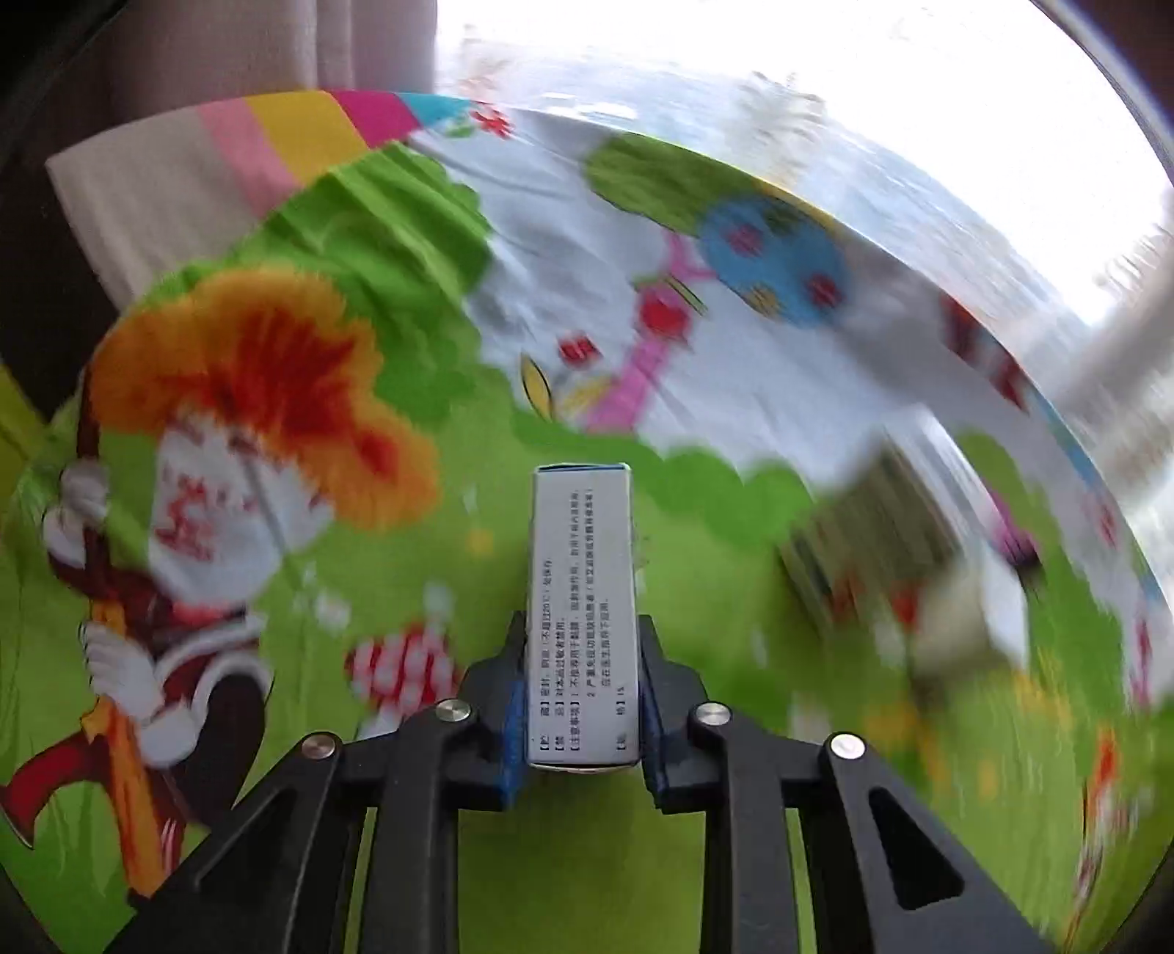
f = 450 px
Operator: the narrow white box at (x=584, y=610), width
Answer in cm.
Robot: Around 2.5 centimeters across.
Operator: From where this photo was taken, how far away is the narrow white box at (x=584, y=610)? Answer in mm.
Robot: I'd estimate 99 millimeters.
